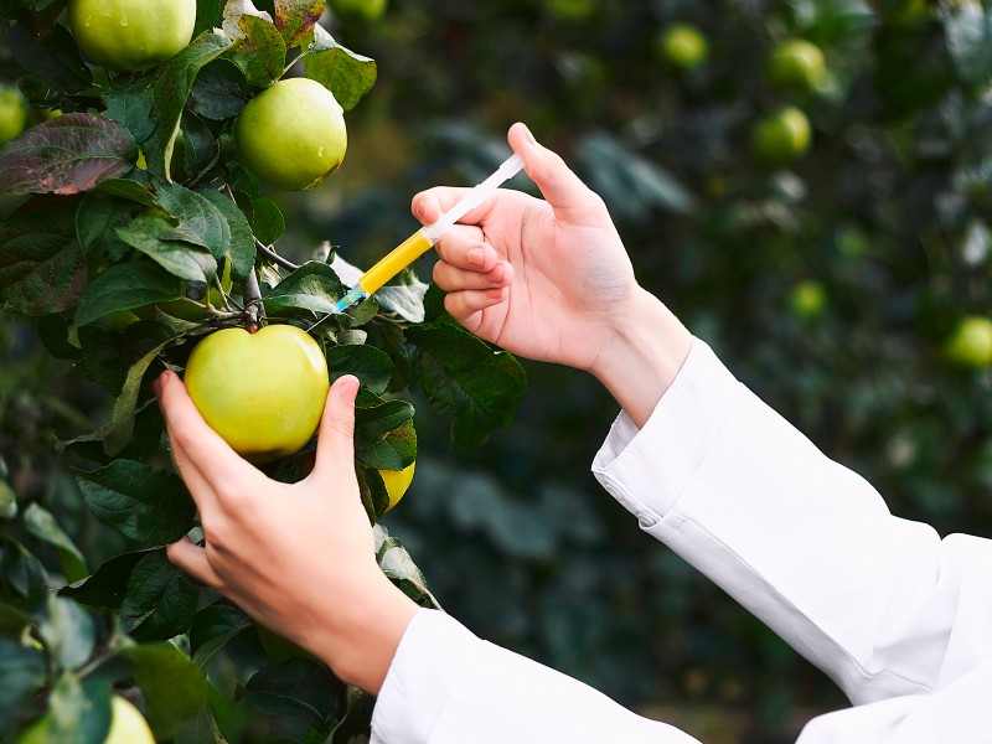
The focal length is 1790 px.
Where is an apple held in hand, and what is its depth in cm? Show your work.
Pixel: (259, 388)
Edges: (191, 354), (319, 419)
Size in the image = √((319 − 191)² + (419 − 354)²) = 144 px
Actual size ≈ 7.8 cm
Depth = focal length × actual size / size in the image = 1790 × 7.8 / 144 = 97.0 cm
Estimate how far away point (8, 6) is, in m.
1.040
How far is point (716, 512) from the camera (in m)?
1.266
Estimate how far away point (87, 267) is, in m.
0.995
